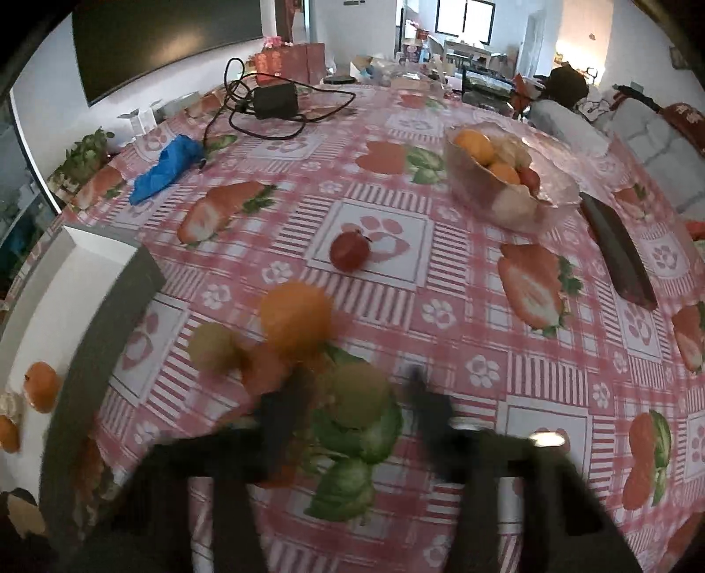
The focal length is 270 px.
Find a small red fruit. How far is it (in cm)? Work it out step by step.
Location: (351, 247)
Edge pixels: (334, 266), (364, 237)
Apparent size = sqrt((364 - 334)^2 + (266 - 237)^2) = 42 px
Real size: about 2.3 cm
Depth = focal length * real size / apparent size = 270 * 2.3 / 42 = 14.8 cm
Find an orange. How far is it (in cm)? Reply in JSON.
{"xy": [476, 144], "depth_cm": 18.0}
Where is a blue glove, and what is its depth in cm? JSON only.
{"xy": [182, 152], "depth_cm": 22.9}
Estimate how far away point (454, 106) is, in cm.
37.3
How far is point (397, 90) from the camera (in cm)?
39.9
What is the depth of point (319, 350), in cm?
13.3
